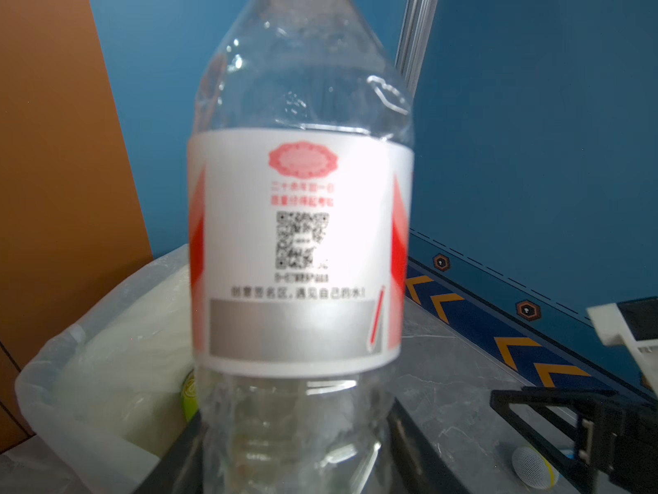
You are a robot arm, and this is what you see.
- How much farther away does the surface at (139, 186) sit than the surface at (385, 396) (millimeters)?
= 290
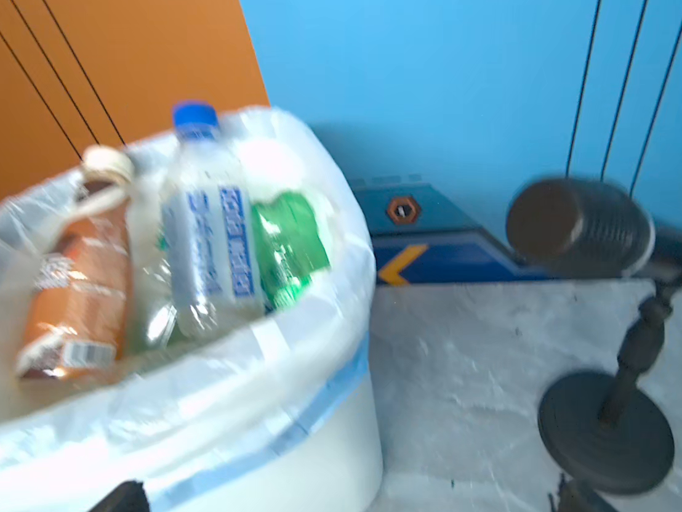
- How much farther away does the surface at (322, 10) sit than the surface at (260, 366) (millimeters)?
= 224
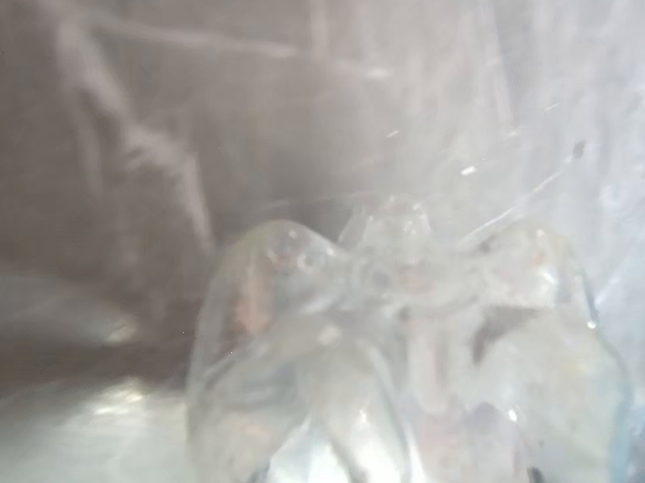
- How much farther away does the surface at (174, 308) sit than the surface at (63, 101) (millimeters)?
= 22
